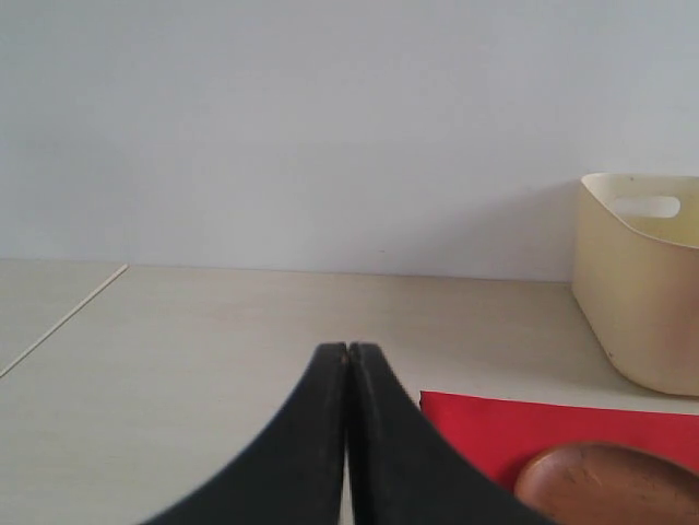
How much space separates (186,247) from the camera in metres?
0.631

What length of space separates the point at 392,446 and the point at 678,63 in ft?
1.763

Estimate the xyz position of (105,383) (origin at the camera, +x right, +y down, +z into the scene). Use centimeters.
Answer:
(-19.7, 11.8, 44.2)

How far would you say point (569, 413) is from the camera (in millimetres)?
375

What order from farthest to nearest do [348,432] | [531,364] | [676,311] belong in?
1. [531,364]
2. [676,311]
3. [348,432]

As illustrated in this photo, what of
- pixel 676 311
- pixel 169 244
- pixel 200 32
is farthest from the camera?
pixel 169 244

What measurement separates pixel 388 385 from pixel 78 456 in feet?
1.154

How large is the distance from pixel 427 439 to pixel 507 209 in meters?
0.511

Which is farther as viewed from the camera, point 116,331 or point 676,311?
point 116,331

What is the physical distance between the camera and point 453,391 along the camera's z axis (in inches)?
16.47

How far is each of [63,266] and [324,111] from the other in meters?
0.382

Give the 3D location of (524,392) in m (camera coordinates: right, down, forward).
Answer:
(0.136, 0.118, 0.414)

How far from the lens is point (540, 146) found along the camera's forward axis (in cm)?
53.2

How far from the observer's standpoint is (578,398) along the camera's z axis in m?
0.405

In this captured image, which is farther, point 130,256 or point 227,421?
point 130,256

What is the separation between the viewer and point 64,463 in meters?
0.361

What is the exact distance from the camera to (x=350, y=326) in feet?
1.678

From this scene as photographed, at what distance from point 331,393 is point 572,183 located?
1.680 ft

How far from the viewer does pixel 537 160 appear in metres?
0.538

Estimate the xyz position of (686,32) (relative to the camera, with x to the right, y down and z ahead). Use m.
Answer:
(0.298, -0.181, 0.476)

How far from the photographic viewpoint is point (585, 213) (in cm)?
49.7

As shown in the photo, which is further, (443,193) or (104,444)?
(443,193)

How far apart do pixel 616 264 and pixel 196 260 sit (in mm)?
444
